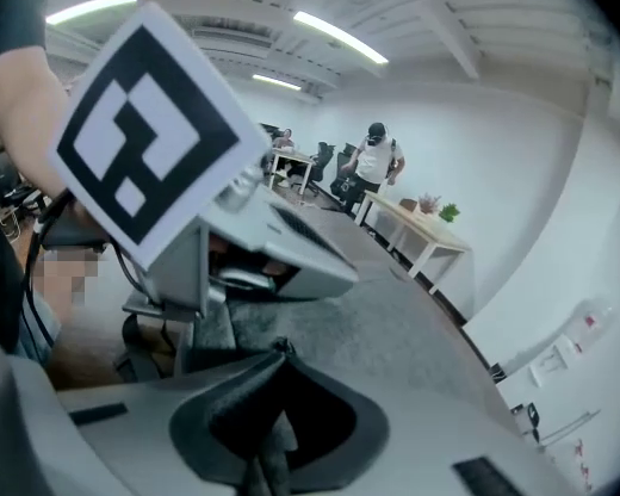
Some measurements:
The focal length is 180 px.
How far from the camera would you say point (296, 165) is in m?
4.14
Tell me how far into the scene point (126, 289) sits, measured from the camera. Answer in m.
0.21
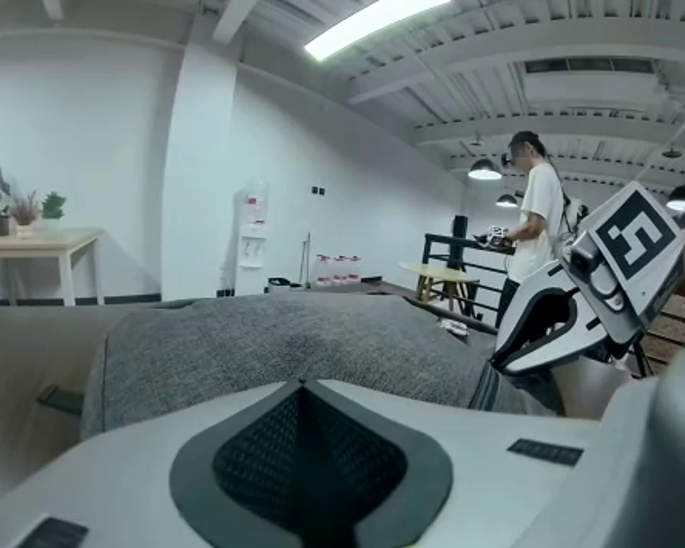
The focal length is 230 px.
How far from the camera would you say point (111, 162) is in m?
1.32
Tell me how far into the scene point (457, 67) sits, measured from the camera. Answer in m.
1.89
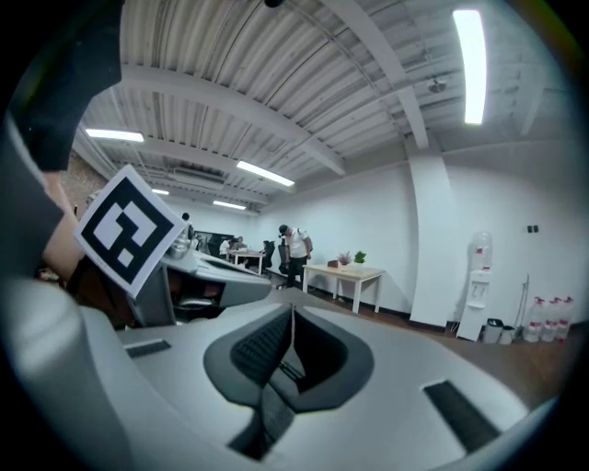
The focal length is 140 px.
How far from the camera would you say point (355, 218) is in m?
2.70
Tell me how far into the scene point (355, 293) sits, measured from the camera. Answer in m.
1.55
